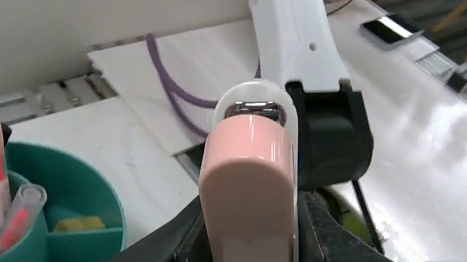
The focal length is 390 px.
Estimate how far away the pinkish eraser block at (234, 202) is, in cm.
9.3
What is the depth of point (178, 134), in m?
0.427
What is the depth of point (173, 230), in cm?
10.0
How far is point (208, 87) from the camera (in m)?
0.494
